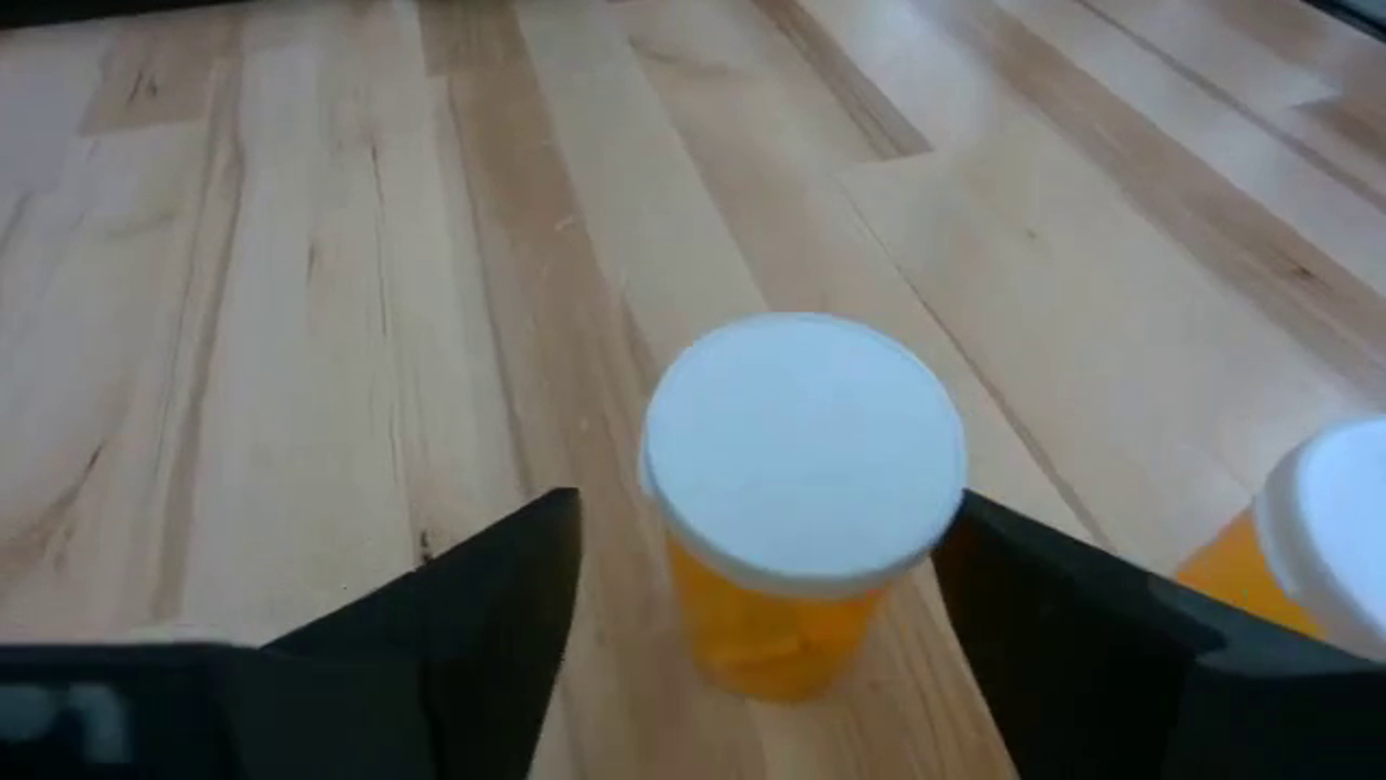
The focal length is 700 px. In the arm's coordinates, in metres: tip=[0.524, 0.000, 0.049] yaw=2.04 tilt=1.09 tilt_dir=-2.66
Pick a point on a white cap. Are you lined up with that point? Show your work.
White cap: at (802, 451)
Spot straight below the gripper: (763, 519)
Gap right in the image ≈ 0.005 m
Gap up in the image ≈ -0.001 m
Image right, in the arm's axes = (cos(yaw), sin(yaw)) = (cos(2.04), sin(2.04)) = (-0.452, 0.892)
Image up, in the arm's axes = (-sin(yaw), cos(yaw)) = (-0.892, -0.452)
Move = gap right · image right + gap up · image up = 0.005 · (-0.452, 0.892) + (-0.001) · (-0.892, -0.452) = (-0.001, 0.005) m
Target = tip + move = (0.524, 0.000) + (-0.001, 0.005) = (0.523, 0.005) m
Length of the move = √((-0.001)² + 0.005²) = 0.005 m
Lined up (within 0.02 m)? 0.005 < 0.02, so yes
